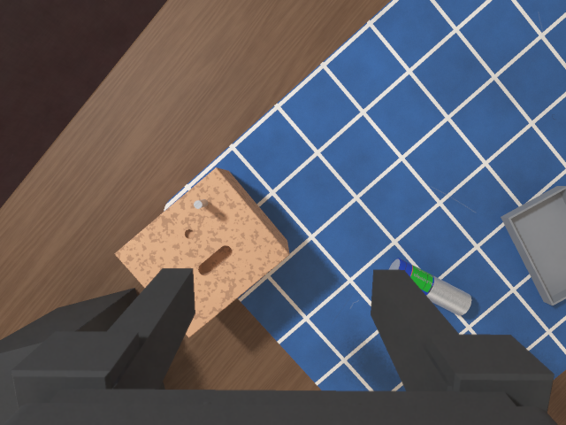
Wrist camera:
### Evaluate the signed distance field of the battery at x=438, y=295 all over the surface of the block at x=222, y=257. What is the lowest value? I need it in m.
roughly 0.09 metres

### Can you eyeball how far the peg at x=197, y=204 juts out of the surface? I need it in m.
roughly 0.02 metres

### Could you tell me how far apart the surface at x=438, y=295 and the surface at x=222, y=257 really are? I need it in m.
roughly 0.18 metres

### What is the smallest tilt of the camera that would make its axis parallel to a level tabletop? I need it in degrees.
roughly 85 degrees

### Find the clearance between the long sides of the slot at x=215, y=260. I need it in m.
roughly 0.01 metres

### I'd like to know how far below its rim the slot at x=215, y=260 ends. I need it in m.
roughly 0.01 metres

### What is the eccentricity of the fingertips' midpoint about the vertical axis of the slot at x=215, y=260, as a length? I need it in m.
roughly 0.05 metres

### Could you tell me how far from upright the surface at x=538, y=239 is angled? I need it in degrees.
roughly 90 degrees

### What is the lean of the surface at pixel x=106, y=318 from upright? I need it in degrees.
roughly 0 degrees

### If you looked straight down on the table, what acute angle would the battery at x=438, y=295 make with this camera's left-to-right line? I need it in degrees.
roughly 27 degrees

